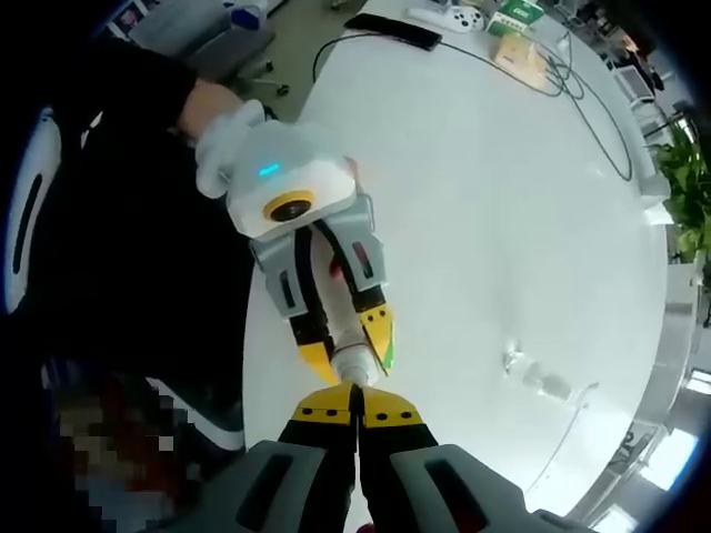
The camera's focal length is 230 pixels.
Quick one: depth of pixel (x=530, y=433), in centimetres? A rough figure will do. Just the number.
25
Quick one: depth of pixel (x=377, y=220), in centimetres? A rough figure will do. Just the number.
24
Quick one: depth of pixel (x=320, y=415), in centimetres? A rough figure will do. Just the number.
8
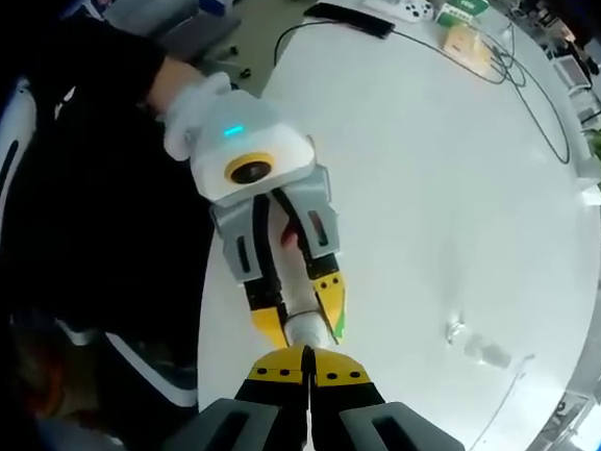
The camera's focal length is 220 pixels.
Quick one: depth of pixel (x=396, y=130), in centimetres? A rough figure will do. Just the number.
25
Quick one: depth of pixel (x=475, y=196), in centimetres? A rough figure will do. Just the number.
24
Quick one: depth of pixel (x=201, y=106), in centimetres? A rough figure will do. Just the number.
10
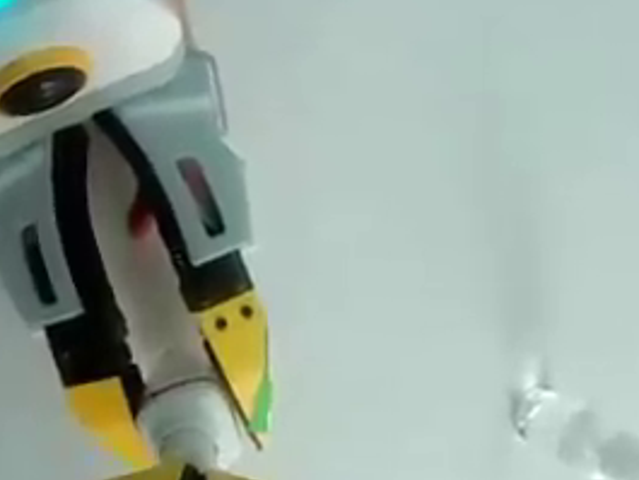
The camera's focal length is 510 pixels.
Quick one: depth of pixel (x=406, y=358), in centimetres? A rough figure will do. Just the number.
26
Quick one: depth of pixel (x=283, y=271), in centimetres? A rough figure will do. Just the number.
24
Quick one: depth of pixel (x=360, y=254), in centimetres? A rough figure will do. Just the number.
25
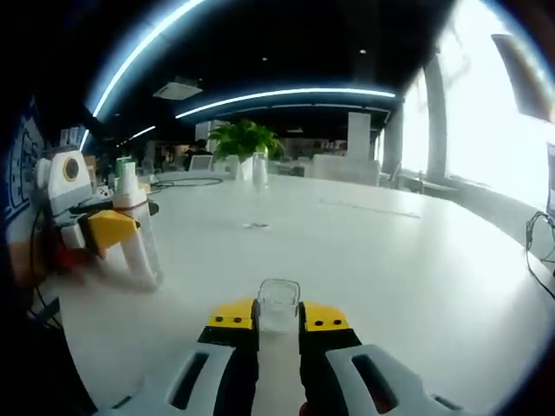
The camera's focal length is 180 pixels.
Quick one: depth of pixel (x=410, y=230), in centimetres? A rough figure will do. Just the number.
32
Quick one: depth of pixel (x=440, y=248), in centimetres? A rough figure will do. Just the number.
24
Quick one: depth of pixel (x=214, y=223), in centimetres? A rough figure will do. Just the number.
32
